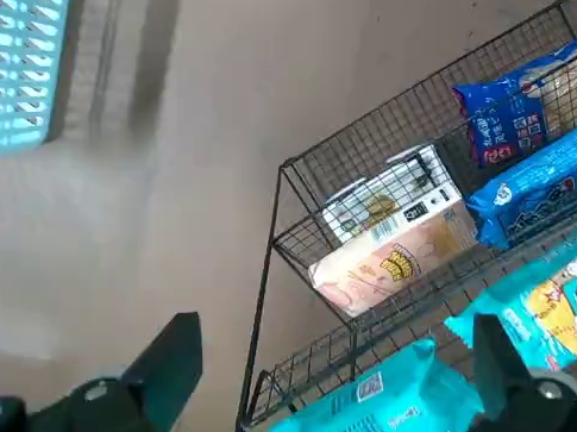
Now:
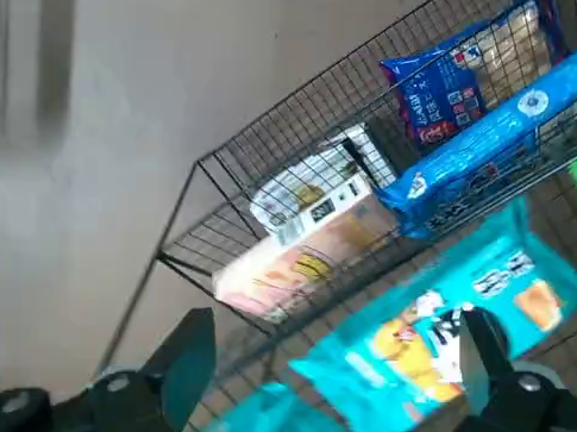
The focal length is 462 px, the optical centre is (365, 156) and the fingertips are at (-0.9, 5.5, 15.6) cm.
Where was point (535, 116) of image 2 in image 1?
out of view
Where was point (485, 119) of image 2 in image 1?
[562, 140]
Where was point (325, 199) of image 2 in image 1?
[416, 202]
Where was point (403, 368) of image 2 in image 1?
[548, 325]
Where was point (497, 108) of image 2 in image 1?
[573, 131]
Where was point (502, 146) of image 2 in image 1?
out of view
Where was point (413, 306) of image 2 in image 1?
[564, 271]
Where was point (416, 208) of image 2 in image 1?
[501, 215]
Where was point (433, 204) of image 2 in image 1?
[515, 212]
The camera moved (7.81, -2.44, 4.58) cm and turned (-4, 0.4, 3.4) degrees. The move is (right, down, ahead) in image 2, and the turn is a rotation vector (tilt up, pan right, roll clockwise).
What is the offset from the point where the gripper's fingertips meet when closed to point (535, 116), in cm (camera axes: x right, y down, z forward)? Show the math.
Match in image 1: out of view, so can't triangulate
Depth by eye ~ 34.0 cm
Right of the camera = (x - centre x) * depth / focal length = (535 - 365) * 34.0 / 462 = 12.5 cm
Down from the camera = (y - centre y) * depth / focal length = (116 - 156) * 34.0 / 462 = -2.9 cm
From the fingertips = (right, down, depth) - fingertips = (12.5, -2.9, 34.0) - (-0.9, 5.5, 15.6) = (13.4, -8.4, 18.4) cm
Between the fingers? no
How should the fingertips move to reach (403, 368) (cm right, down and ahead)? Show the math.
Match in image 1: (548, 325)
Lens distortion: small
Corrected for the turn = (548, 325) rotated by (4, -0.4, -3.4) degrees = (549, 278)
Shift in x = 549 - 403 = 146 px
Pixels from centre = 549 - 365 = 184 px
Depth = (focal length * move right - pixels from centre * move ahead) / shift = (462 * 7.81 - 184 * 4.58) / 146 = (3608.22 - 842.72) / 146 = 2765.5 / 146 = 18.9 cm
Right of the camera = (x - centre x) * depth / focal length = (403 - 365) * 18.9 / 462 = 1.6 cm
Down from the camera = (y - centre y) * depth / focal length = (368 - 156) * 18.9 / 462 = 8.7 cm
From the fingertips = (right, down, depth) - fingertips = (1.6, 8.7, 18.9) - (-0.9, 5.5, 15.6) = (2.5, 3.2, 3.3) cm
Between the fingers? no
